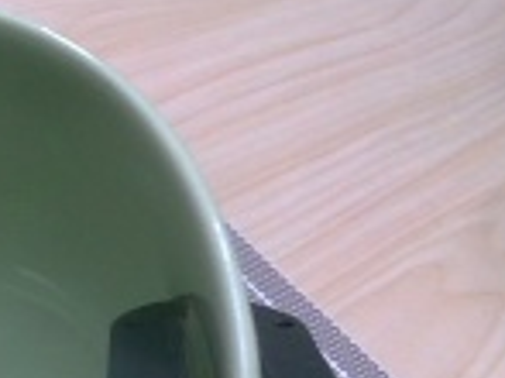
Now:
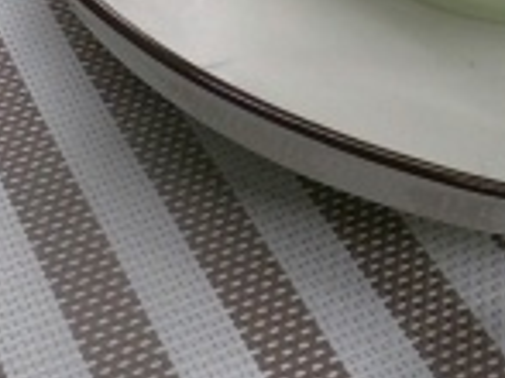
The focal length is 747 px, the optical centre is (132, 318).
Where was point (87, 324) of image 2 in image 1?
out of view
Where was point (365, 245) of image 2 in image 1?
out of view
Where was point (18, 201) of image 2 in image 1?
out of view
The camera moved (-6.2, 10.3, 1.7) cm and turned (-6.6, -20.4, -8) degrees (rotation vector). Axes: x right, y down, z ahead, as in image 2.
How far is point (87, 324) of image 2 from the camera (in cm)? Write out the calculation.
Same point in image 1: out of view, so can't triangulate
Depth by eye ≈ 11.3 cm
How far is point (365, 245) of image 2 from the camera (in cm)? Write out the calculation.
Same point in image 1: out of view, so can't triangulate
Depth by eye ≈ 12.0 cm
